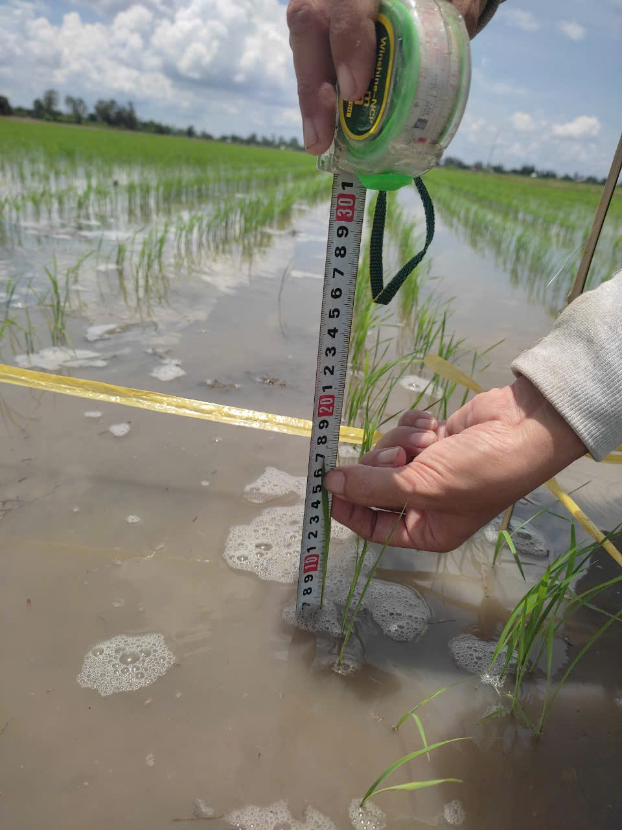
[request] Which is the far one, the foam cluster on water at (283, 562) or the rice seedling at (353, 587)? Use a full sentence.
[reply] Ranking the foam cluster on water at (283, 562) and the rice seedling at (353, 587) by depth, the farther comes out as the foam cluster on water.
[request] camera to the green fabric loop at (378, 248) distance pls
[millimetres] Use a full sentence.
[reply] The camera sees the green fabric loop at (378, 248) at a depth of 365 millimetres.
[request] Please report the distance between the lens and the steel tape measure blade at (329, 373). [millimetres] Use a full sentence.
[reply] The estimated depth of the steel tape measure blade at (329, 373) from the camera is 365 millimetres.
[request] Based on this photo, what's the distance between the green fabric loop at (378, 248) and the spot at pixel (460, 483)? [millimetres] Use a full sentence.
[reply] Between the green fabric loop at (378, 248) and the spot at pixel (460, 483), the distance is 138 millimetres.
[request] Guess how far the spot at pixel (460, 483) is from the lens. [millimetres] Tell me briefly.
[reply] The depth of the spot at pixel (460, 483) is 366 millimetres.
